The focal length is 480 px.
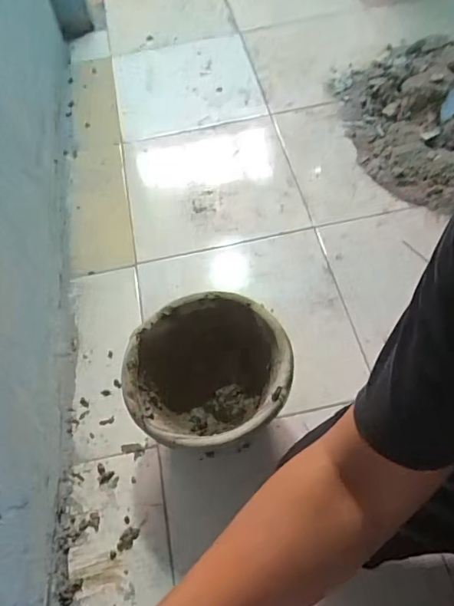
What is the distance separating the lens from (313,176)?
1.145 m

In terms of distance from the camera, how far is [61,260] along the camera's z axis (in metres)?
1.054

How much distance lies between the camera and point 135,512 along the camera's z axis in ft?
2.576

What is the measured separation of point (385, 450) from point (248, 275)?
0.723m

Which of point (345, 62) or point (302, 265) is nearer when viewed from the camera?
point (302, 265)

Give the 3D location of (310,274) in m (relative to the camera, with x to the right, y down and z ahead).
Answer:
(0.177, -0.061, 1.021)

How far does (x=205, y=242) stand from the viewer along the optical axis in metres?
1.084

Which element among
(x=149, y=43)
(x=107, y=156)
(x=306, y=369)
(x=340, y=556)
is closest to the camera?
(x=340, y=556)

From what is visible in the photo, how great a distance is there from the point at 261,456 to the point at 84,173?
0.841 metres

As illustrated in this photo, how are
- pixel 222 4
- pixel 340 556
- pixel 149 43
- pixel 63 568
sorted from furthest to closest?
pixel 222 4
pixel 149 43
pixel 63 568
pixel 340 556

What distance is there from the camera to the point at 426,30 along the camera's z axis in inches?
57.20

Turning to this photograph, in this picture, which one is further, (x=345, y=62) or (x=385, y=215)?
(x=345, y=62)

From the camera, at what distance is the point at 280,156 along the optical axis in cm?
118.6

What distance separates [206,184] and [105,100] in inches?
17.79

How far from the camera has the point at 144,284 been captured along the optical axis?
3.444 ft

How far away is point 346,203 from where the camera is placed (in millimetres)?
1106

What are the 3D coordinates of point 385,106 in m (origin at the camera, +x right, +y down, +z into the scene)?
(0.402, -0.499, 1.228)

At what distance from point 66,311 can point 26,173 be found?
30.7 centimetres

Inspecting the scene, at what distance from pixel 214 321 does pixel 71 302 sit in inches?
14.96

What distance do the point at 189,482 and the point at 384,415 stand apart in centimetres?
54.9

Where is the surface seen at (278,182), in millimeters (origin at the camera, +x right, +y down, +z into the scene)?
(122, -284, 1137)

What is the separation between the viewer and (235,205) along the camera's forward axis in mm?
1126

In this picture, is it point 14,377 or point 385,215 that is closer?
point 14,377
